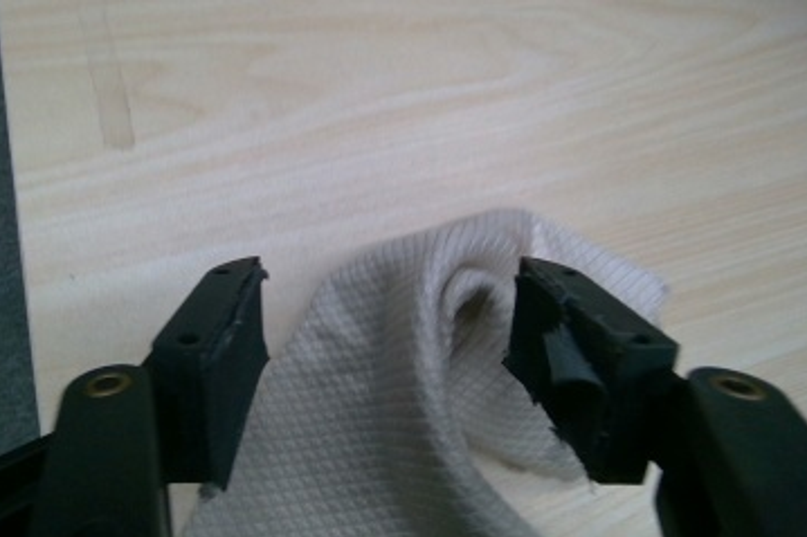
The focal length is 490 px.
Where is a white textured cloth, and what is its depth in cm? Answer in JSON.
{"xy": [390, 394], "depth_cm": 12.5}
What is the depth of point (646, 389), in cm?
6.8
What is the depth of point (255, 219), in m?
0.150
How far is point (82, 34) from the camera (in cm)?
16.4
